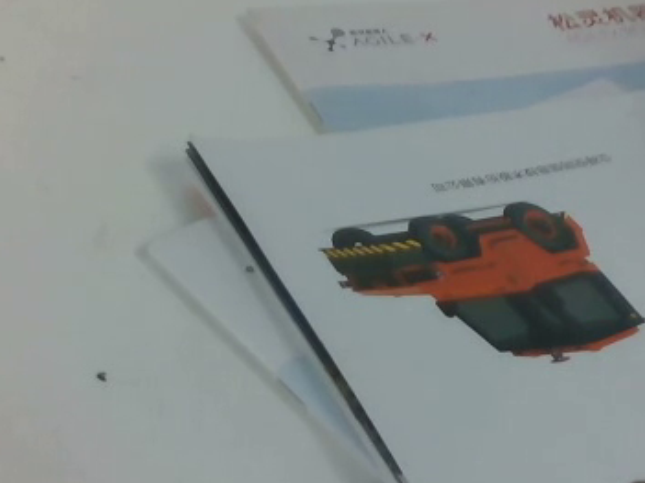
(1) Depth reading at the surface at (566,480)? Tell me briefly.
Solution: That's 26.4cm.
(2) Depth to the surface at (291,213), please. Tell me briefly.
Solution: Looks like 32.1cm.
(3) What is the direct line distance between the surface at (337,300) and the surface at (256,283)? Tell me briefly.
Solution: Roughly 2.3cm.
(4) In this picture, how far from the camera is the surface at (256,283)? Tell me briefly.
Solution: Its depth is about 30.2cm.
(5) Along the viewing direction, how far away is the surface at (452,171)? Tell me briefly.
Solution: Looks like 35.7cm.
(6) Of the surface at (506,133) and the surface at (598,474), is the latter farther from the camera? Write 1 for yes and 0 for no.
Solution: 0
(7) what depth is the surface at (337,300) at
Tell me briefly.
Solution: Close to 29.8cm.
